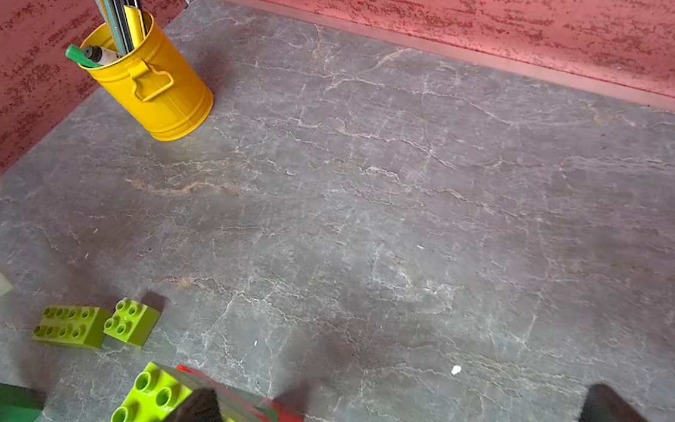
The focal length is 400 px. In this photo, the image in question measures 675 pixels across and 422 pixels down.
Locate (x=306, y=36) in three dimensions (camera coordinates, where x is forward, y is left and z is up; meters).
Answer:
(0.566, 0.040, 0.231)

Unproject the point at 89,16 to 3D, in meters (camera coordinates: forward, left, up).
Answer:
(0.704, 0.395, 0.298)

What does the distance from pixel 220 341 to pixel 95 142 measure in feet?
1.21

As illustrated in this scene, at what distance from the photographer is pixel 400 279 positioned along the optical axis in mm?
344

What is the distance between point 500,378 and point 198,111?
17.63 inches

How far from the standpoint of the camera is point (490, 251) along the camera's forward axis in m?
0.33

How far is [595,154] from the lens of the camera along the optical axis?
33.0cm

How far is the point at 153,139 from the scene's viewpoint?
561 mm

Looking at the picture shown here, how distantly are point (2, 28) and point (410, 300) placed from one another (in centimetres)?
69.1

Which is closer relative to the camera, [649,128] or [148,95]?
[649,128]

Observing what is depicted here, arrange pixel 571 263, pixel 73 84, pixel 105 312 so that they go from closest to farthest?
pixel 571 263 < pixel 105 312 < pixel 73 84

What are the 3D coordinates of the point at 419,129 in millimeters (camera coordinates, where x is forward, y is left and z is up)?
(415, -89, 82)

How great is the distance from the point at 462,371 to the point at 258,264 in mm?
210

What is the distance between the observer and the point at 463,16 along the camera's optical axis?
17.03 inches

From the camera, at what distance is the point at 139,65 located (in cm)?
46.0

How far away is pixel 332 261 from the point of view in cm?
37.7

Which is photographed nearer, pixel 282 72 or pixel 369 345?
pixel 369 345

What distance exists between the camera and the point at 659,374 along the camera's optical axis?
24.4 cm

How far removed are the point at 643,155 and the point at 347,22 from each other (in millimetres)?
397

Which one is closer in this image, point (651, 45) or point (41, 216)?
point (651, 45)

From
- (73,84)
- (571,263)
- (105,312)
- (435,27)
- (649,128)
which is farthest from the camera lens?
(73,84)

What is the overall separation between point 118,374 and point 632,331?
1.403 feet

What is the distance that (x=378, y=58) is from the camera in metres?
0.49
